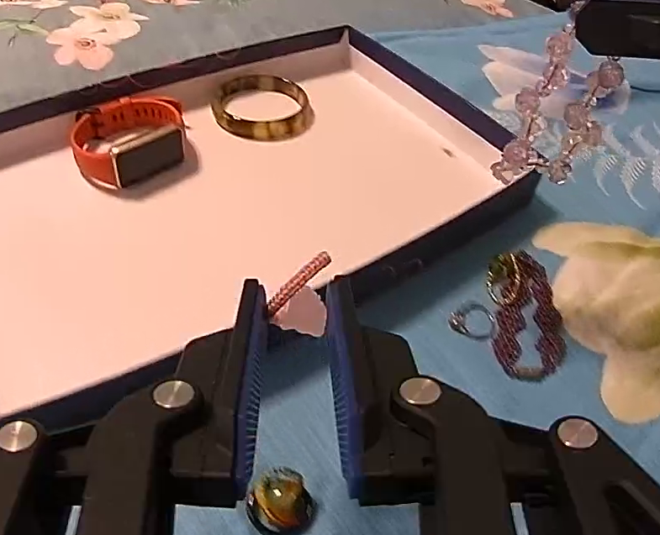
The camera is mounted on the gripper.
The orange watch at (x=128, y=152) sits 24 centimetres from the camera.
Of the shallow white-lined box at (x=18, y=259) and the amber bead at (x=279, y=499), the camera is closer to the amber bead.
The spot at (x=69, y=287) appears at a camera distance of 21 centimetres.
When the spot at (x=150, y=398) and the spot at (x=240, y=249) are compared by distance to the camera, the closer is the spot at (x=150, y=398).
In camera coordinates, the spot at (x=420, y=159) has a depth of 30 centimetres.
